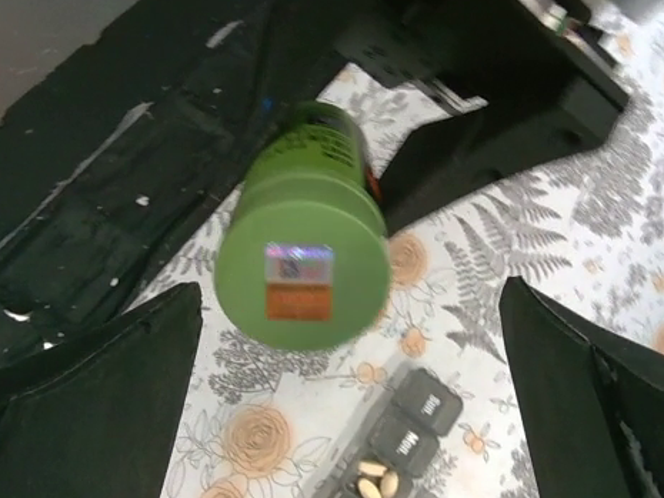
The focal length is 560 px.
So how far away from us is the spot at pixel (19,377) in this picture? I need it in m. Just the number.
0.089
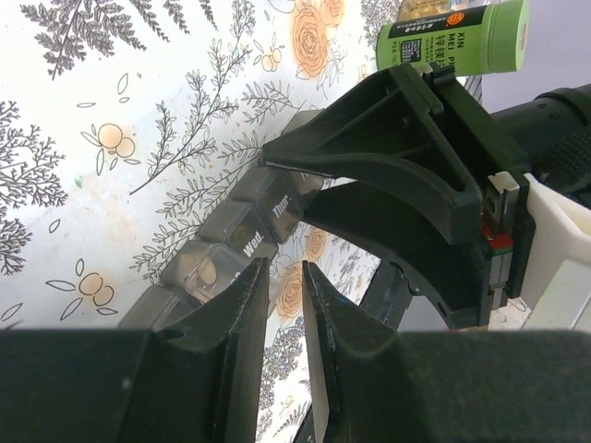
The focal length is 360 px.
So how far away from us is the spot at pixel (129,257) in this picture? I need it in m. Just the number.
0.159
